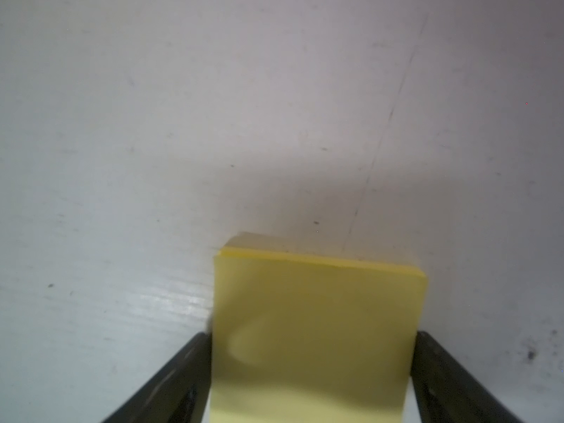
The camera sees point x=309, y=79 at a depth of 7 centimetres.
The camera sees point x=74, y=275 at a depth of 9 centimetres.
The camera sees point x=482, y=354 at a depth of 8 centimetres.
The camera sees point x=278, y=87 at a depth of 7 centimetres.
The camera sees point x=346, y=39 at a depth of 7 centimetres.
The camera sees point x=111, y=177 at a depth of 8 centimetres.
